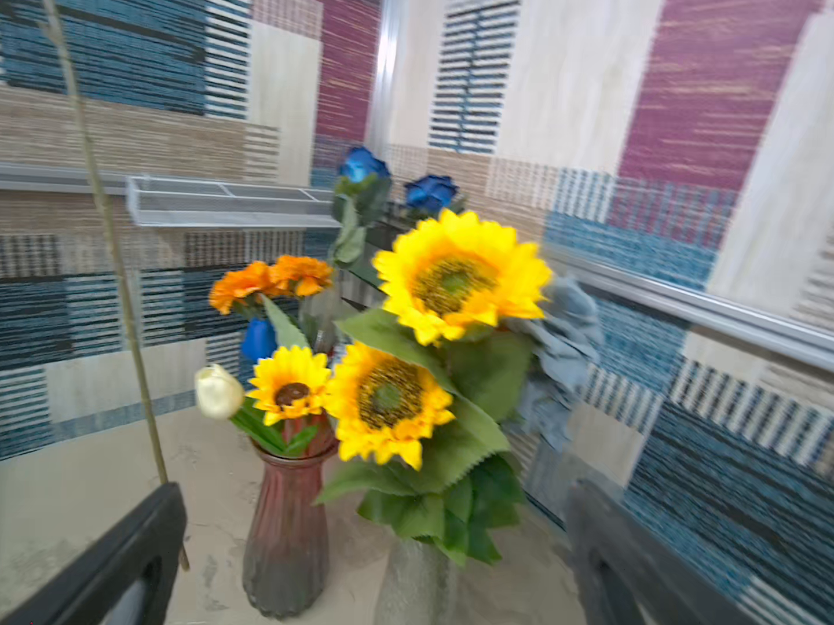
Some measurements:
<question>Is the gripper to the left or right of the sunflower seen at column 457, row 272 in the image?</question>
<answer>left</answer>
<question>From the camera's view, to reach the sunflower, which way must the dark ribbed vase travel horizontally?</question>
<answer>right</answer>
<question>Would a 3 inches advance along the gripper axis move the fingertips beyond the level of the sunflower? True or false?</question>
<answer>false</answer>
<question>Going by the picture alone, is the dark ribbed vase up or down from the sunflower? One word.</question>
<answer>down</answer>
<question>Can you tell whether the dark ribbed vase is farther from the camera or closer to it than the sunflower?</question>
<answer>farther</answer>
